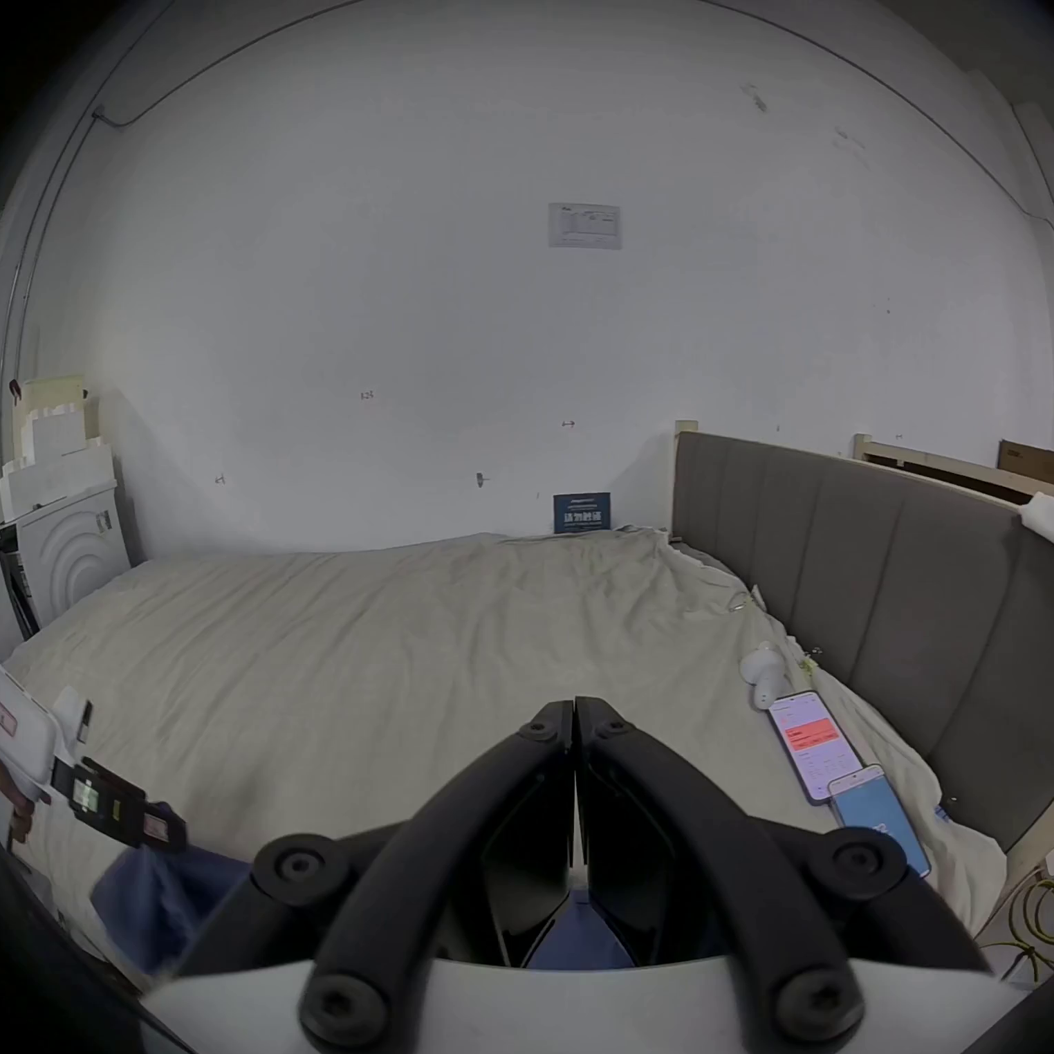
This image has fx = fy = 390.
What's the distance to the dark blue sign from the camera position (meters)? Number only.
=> 1.214
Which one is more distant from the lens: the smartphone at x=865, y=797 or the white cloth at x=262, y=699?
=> white cloth
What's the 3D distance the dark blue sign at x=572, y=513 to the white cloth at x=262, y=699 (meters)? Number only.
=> 0.960
